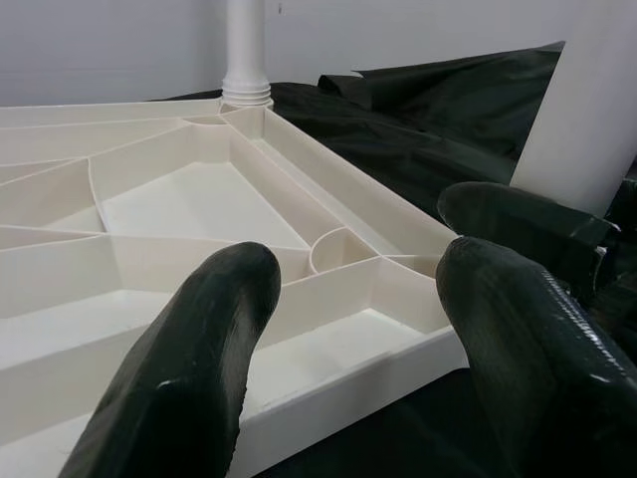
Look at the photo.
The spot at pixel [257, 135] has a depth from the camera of 366 millimetres.
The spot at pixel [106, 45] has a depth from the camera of 448 millimetres.
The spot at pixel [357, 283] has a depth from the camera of 192 millimetres.
